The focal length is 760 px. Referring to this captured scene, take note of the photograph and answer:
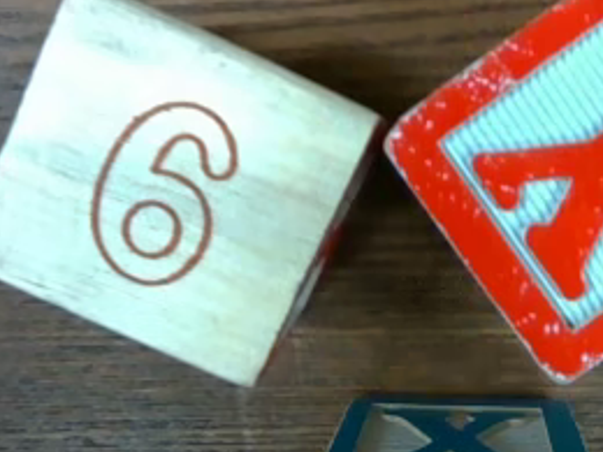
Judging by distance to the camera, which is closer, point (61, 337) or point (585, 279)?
point (585, 279)

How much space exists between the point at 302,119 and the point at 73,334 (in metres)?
0.055

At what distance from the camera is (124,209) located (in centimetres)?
7.5

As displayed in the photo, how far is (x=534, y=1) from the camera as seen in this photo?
9.5 centimetres

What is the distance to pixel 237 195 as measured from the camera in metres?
0.073

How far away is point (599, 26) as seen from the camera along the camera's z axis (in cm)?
6.7

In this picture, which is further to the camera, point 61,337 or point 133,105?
point 61,337

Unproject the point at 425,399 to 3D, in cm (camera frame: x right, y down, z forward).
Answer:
(1.7, 2.4, 10.2)

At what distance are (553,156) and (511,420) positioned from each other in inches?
1.53

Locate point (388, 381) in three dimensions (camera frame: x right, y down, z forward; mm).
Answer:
(12, 22, 104)

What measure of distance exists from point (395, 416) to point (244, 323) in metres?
0.031

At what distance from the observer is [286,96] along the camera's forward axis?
0.235 feet

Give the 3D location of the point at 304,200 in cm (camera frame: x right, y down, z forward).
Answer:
(0.1, -0.2, 7.2)

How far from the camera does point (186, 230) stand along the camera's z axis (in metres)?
0.074

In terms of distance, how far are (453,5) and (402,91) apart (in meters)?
0.013

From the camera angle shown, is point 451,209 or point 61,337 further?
point 61,337

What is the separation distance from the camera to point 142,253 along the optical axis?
2.96 inches

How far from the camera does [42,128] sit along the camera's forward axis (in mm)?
75

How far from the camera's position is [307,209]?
2.85 inches

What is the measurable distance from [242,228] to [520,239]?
0.026 meters
